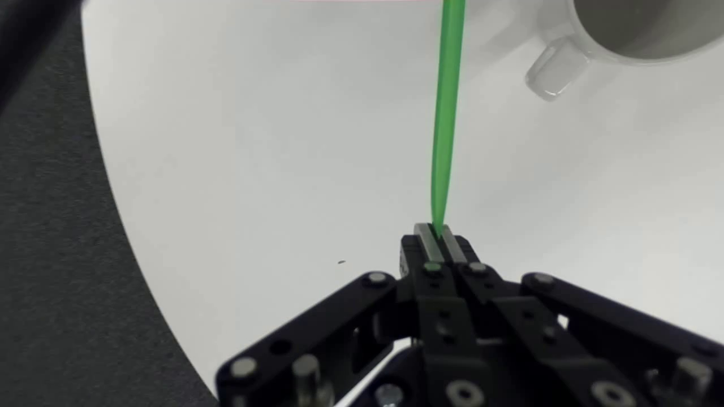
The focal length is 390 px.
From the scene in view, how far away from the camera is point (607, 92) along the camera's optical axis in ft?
0.928

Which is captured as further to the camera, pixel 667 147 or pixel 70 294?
pixel 70 294

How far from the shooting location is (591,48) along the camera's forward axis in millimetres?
190

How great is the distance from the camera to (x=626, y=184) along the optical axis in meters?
0.297

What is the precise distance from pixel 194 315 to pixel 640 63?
43.6 cm

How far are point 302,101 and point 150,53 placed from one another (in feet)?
0.499

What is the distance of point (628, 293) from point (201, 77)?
1.345ft

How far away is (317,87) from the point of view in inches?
12.88

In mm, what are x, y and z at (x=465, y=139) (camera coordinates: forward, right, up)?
(313, 89, 51)

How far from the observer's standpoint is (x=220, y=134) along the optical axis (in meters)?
0.358

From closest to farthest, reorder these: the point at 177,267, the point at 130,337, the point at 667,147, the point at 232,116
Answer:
the point at 667,147
the point at 232,116
the point at 177,267
the point at 130,337

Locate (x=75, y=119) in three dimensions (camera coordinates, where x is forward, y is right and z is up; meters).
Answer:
(1.078, -0.781, 0.232)

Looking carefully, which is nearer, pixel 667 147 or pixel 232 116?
pixel 667 147

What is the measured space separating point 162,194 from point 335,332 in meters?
0.352

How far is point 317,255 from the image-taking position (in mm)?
370

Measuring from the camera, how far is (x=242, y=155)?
0.359 metres

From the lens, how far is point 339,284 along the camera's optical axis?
0.375 meters
